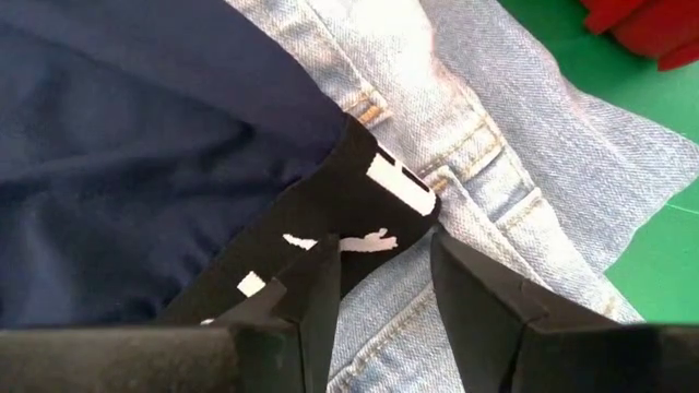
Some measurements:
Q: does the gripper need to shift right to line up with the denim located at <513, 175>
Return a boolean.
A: true
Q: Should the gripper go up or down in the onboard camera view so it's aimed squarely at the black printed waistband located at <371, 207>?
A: up
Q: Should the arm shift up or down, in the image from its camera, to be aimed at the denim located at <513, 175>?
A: up
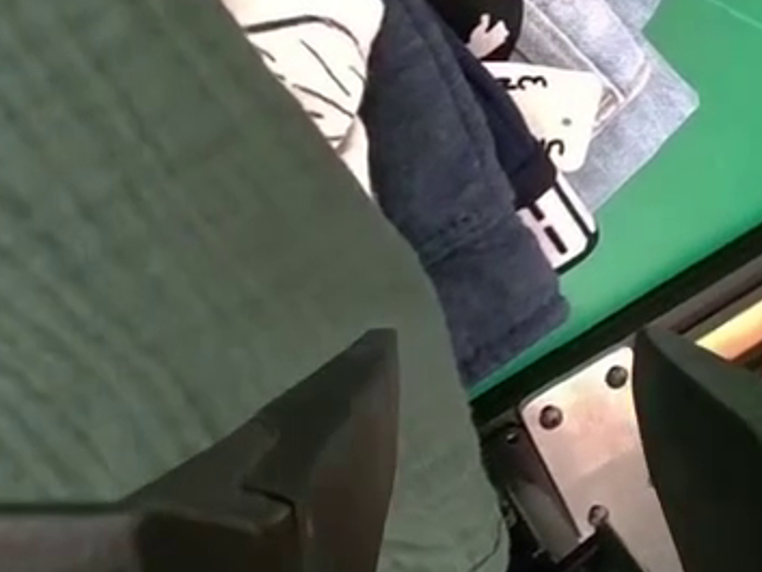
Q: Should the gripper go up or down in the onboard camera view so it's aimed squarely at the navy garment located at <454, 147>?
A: up
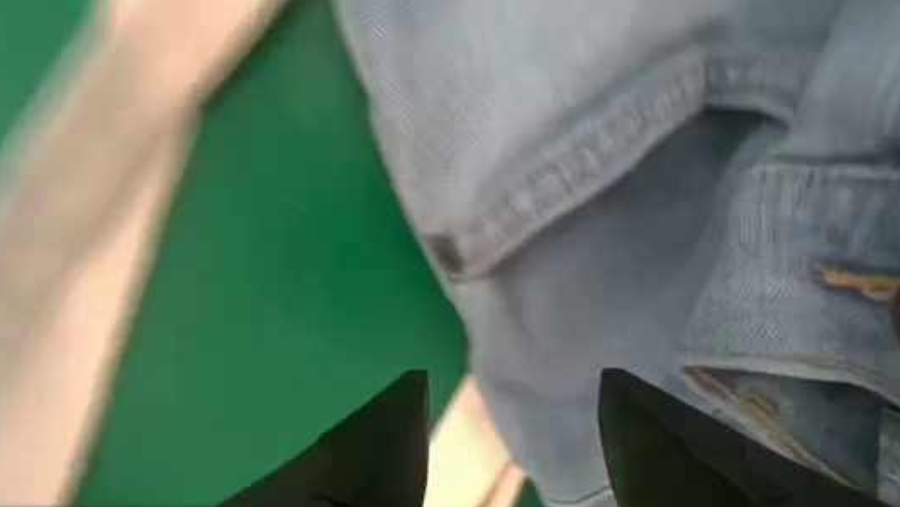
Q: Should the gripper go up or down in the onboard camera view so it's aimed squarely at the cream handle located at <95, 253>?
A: up
